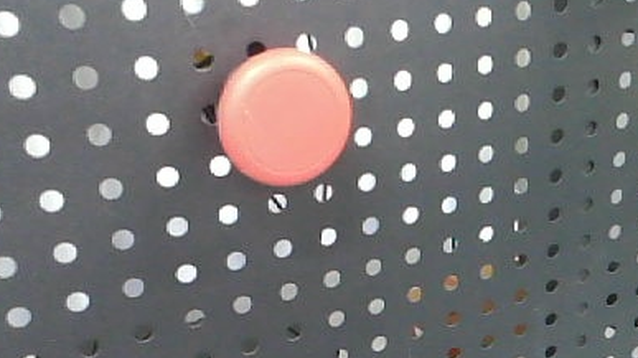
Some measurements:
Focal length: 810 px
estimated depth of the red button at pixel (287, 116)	225mm
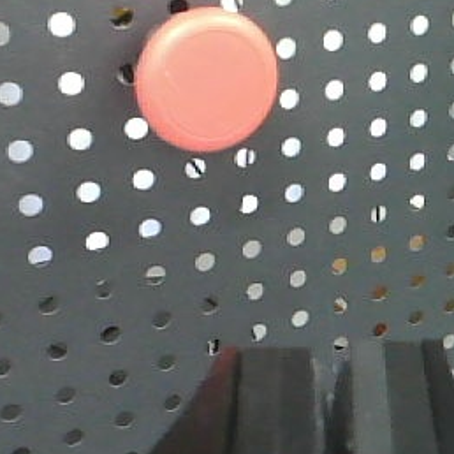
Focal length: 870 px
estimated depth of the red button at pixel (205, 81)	225mm
